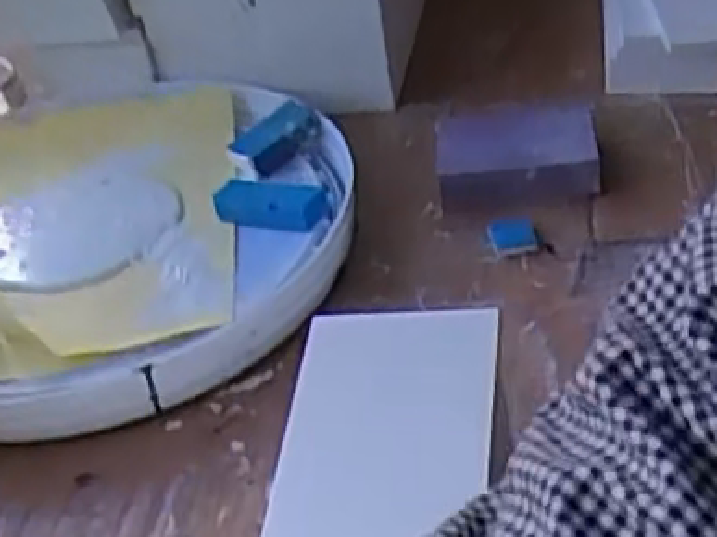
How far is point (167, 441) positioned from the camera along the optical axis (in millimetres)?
607

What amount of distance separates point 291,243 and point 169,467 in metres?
0.157

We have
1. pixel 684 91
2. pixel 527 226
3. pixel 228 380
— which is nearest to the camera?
pixel 228 380

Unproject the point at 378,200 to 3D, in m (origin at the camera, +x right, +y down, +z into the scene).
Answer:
(0.014, -0.042, 0.733)

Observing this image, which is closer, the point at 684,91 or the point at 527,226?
the point at 527,226

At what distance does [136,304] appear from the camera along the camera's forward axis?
66.3 centimetres

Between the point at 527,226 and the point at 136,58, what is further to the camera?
the point at 136,58

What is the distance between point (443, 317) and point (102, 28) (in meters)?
0.427

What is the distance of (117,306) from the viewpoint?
26.15 inches

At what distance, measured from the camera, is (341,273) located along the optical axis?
0.671 meters

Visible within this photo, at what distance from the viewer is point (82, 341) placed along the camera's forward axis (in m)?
0.637

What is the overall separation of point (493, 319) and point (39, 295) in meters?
0.299

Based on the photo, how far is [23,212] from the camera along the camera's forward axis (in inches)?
29.44

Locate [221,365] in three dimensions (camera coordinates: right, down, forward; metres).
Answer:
(-0.070, 0.051, 0.620)

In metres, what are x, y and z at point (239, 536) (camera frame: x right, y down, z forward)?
(-0.054, 0.125, 0.550)

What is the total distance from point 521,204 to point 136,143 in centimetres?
27.3

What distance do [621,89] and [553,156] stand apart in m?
0.125

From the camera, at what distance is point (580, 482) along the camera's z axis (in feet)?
0.840

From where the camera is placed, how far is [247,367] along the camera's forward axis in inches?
24.66

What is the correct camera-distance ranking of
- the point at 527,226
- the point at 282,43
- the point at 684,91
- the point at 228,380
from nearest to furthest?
the point at 228,380, the point at 527,226, the point at 684,91, the point at 282,43

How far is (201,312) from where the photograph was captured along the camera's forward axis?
0.651 metres

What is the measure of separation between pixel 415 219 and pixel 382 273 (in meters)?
0.052
